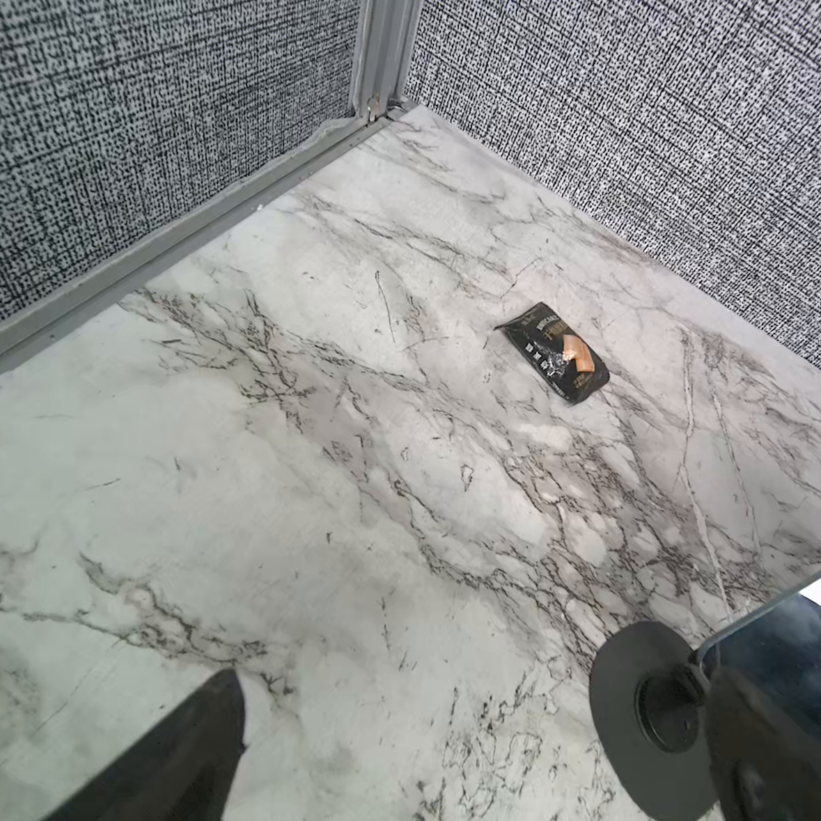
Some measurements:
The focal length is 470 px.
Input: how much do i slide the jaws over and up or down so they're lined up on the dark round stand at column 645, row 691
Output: 90 mm to the right, then 133 mm down
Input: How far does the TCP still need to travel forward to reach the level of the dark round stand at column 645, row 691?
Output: about 93 mm
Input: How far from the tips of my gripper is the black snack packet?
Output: about 251 mm
